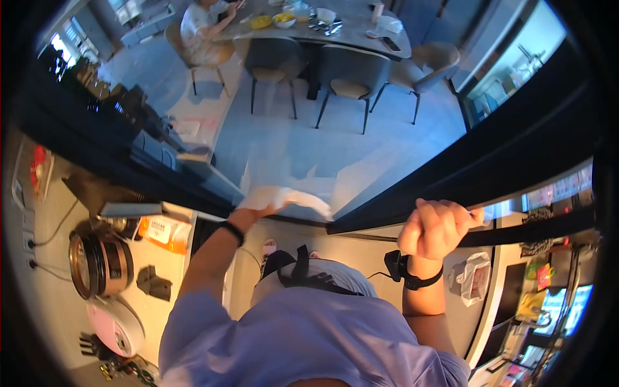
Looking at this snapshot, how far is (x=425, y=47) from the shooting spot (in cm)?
123.7

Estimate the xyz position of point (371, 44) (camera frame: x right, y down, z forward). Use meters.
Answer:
(0.380, -0.811, 0.863)

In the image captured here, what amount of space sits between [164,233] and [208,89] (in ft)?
5.21

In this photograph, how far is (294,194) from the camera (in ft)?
1.55

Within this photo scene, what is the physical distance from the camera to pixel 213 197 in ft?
3.16

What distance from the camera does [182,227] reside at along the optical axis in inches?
22.34

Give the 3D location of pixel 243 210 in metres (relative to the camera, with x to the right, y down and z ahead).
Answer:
(-0.151, 0.058, 0.471)

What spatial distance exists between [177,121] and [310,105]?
3.792 ft

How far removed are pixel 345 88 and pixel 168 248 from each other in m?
1.25

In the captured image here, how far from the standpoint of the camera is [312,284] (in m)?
0.37

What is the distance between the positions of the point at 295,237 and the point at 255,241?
265mm

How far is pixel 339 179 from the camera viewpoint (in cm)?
136.8

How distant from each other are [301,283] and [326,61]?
44.33 inches

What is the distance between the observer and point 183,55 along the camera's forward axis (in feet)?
3.84

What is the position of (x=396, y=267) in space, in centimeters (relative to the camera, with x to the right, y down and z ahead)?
(17.0, 14.8, 31.9)

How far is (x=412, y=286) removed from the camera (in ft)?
0.91

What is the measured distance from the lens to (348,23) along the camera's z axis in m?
0.88

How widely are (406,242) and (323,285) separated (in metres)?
0.22
